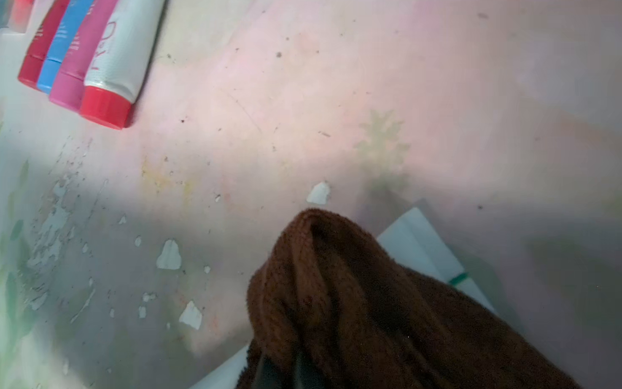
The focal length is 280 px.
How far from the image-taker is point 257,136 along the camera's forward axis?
0.145 meters

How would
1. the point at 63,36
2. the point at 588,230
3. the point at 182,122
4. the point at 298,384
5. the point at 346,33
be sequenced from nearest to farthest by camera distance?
the point at 298,384, the point at 588,230, the point at 346,33, the point at 182,122, the point at 63,36

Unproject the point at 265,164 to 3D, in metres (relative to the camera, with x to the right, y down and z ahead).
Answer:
(-0.023, -0.014, 0.141)

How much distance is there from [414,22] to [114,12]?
19.3 cm

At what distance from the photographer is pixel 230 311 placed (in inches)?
5.48

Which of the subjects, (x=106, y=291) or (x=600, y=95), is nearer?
(x=600, y=95)

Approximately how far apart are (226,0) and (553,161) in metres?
0.177

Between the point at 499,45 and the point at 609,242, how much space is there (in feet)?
0.218

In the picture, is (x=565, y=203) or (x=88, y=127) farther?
(x=88, y=127)

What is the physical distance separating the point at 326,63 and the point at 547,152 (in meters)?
0.088

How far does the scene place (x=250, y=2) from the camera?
158mm

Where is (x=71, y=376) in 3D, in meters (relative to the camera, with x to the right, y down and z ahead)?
(-0.168, 0.119, 0.186)

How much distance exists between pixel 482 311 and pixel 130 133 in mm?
217

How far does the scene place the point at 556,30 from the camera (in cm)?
10.2

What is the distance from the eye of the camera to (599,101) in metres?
0.096

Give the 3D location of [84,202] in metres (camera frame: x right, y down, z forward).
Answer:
(-0.177, 0.006, 0.203)

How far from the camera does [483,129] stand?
10.7 centimetres

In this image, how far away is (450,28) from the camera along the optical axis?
4.52 inches

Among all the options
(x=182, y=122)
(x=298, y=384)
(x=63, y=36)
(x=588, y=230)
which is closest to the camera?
(x=298, y=384)

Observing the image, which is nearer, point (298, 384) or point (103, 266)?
point (298, 384)

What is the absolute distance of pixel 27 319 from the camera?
218mm

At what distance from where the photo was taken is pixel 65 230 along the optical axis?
0.686ft

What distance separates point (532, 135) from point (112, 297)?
0.231 metres
